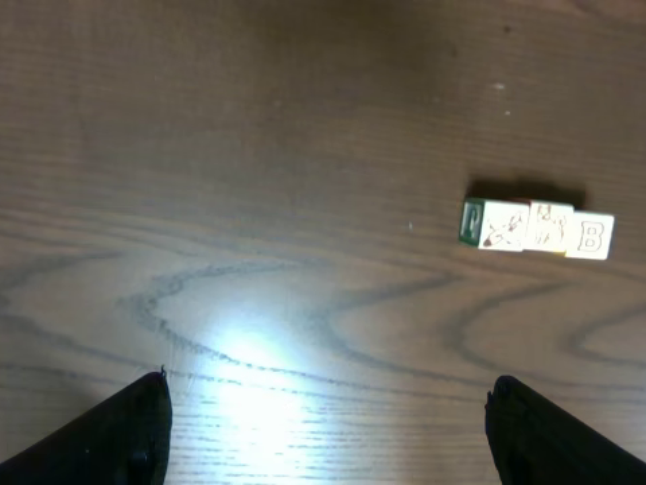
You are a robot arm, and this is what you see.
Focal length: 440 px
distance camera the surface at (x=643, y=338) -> ~0.330 m
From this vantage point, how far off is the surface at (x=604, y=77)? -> ~0.291 m
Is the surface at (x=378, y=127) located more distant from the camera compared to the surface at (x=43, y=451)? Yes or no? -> yes
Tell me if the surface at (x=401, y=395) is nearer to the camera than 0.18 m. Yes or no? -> no
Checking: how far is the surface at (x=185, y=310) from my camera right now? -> ~0.277 m
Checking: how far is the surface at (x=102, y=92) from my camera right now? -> ~0.249 m
